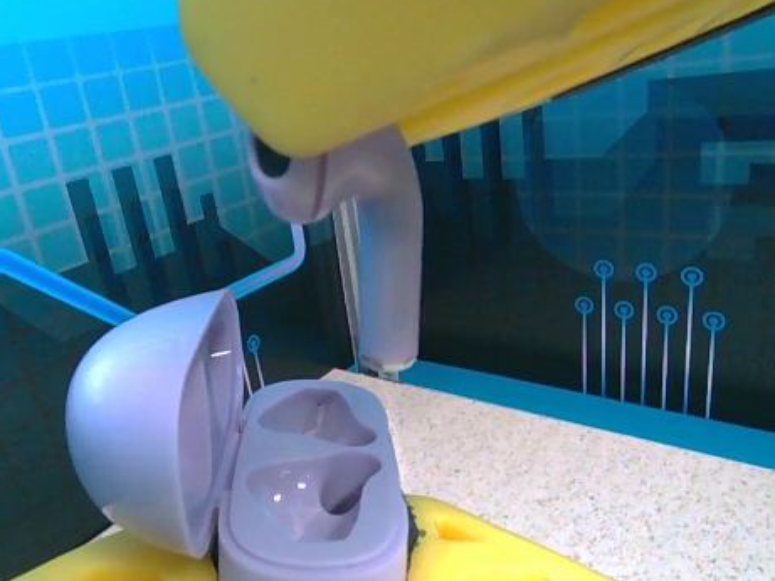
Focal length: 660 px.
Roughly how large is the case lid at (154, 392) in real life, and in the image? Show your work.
Physical size ≈ 2.6 cm
Endpoints: (154, 309), (154, 543)
Size in the image = 543 - 309 = 234 px
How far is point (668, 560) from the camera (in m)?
0.441
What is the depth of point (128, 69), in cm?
54.9
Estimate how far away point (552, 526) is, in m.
0.489
